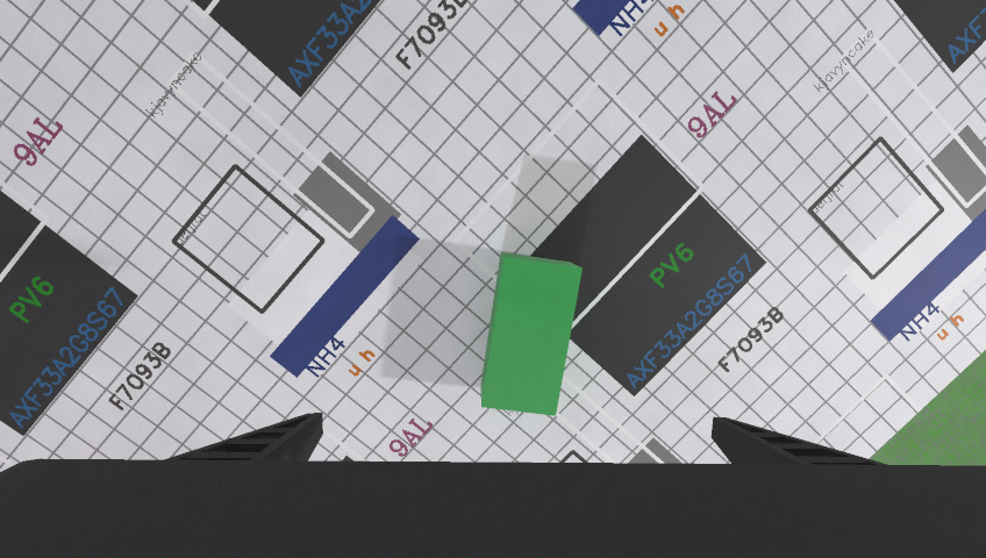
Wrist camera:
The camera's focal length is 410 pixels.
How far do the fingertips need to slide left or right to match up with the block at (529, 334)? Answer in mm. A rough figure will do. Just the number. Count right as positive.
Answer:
10
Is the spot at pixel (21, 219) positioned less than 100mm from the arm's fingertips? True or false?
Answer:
False.
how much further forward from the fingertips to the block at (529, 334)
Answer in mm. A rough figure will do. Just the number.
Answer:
69
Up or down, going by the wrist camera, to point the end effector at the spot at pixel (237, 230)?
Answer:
up
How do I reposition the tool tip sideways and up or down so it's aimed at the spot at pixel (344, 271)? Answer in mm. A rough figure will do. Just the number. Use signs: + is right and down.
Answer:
[-69, -26]
